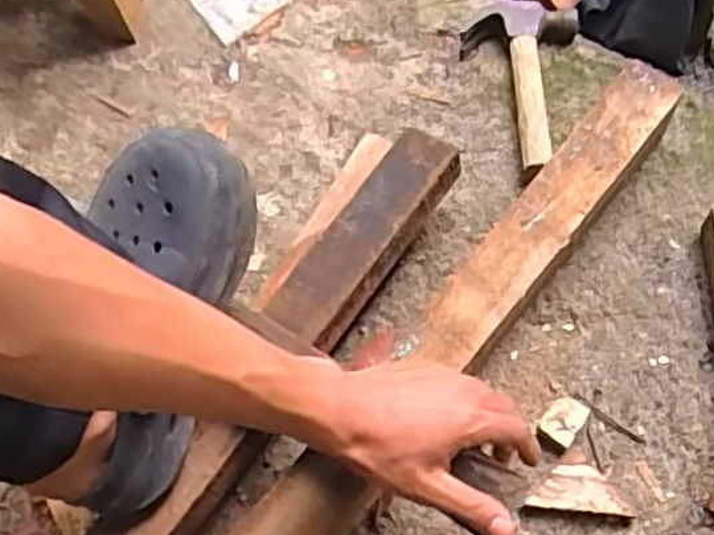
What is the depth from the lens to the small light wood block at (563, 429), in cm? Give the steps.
Edge pixels: (577, 400), (546, 448)
Real size parallel to the image plane ≈ 4.8 cm
Size in the image = sqrt((577 - 546)^2 + (448 - 400)^2) = 57 px
Focal length ≈ 810 px
Distance from the camera = focal length * real size / size in the image = 810 * 4.8 / 57 = 68.2 cm
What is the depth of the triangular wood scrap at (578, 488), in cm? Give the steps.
Edge pixels: (523, 501), (633, 513)
Real size parallel to the image plane ≈ 8.9 cm
Size in the image = sqrt((633 - 523)^2 + (513 - 501)^2) = 111 px
Distance from the camera = focal length * real size / size in the image = 810 * 8.9 / 111 = 64.9 cm
